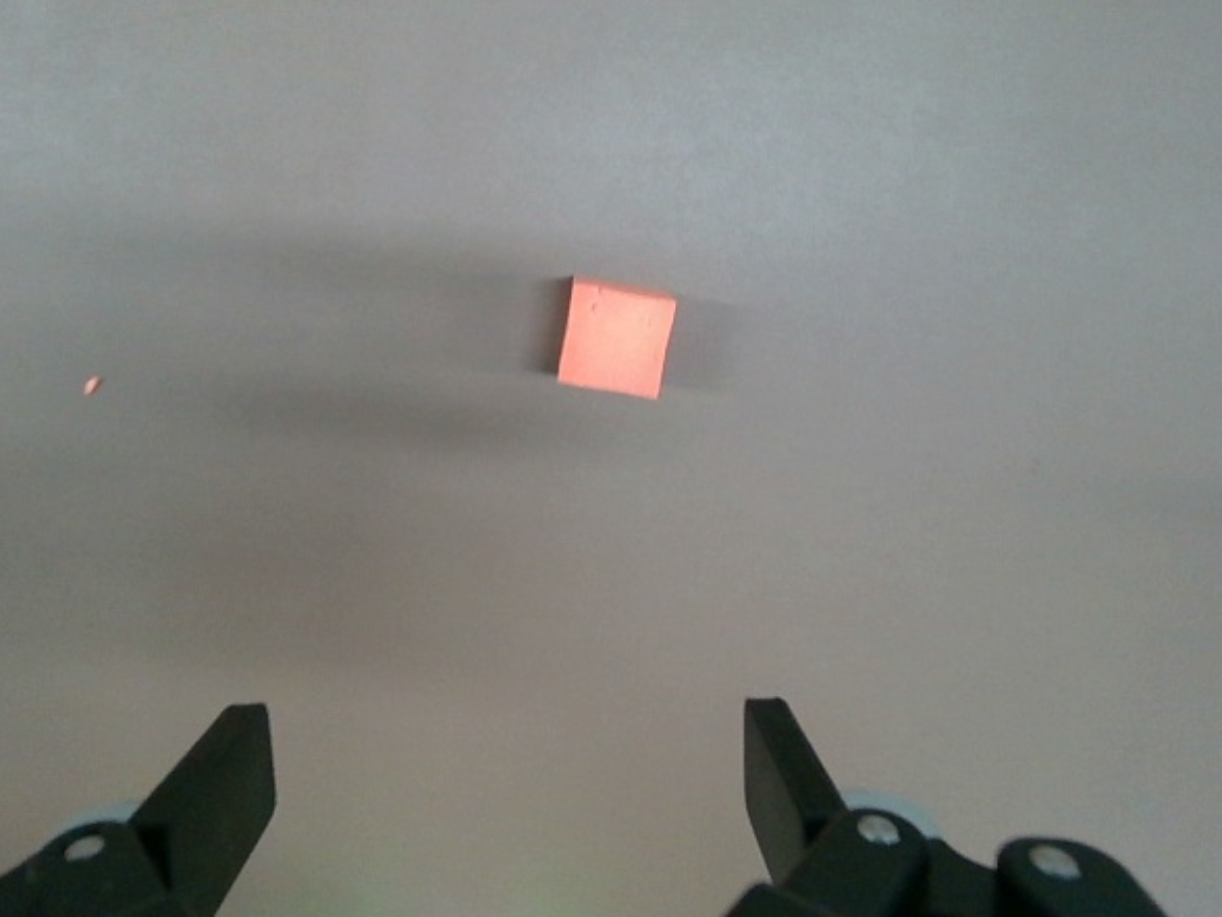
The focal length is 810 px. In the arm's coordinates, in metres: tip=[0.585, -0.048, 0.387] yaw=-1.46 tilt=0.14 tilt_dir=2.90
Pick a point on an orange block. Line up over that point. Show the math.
Orange block: pixel (616, 335)
Going straight down, the gripper lands at: (565, 383)
Offset right in the picture ≈ 0.030 m
Offset up in the picture ≈ 0.030 m
Picture right, in the arm's axes = (cos(yaw), sin(yaw)) = (cos(-1.46), sin(-1.46)) = (0.111, -0.994)
Picture up, in the arm's axes = (-sin(yaw), cos(yaw)) = (0.994, 0.111)
Move = offset right * picture right + offset up * picture up = 0.030 * (0.111, -0.994) + 0.030 * (0.994, 0.111) = (0.033, -0.026) m
Target = tip + move = (0.585, -0.048) + (0.033, -0.026) = (0.618, -0.074) m
Length of the move = sqrt(0.033^2 + (-0.026)^2) = 0.042 m
Lined up to begin with (within 0.02 m)? 0.042 >= 0.02, so no
